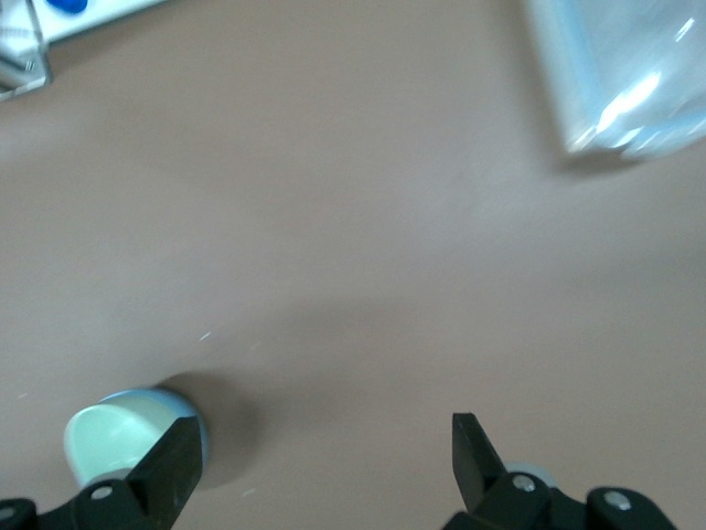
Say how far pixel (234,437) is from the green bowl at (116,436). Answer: 0.120 meters
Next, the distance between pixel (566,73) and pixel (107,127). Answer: 0.478 meters
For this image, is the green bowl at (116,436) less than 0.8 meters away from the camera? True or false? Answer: true
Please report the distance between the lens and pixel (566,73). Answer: 0.376 meters
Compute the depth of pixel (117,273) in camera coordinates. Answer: 0.483 meters
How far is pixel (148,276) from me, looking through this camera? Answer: 0.480 meters
